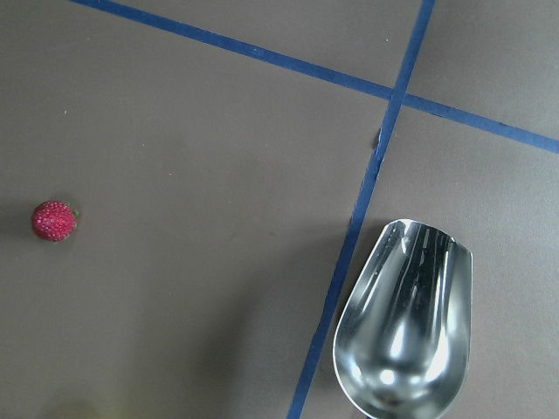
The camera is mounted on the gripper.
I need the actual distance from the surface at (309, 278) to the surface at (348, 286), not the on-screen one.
About 3.2 centimeters

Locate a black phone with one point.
I don't see a black phone.

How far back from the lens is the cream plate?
I can't answer that: there isn't a cream plate in the photo.

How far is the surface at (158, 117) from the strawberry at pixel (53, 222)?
About 11.5 centimeters

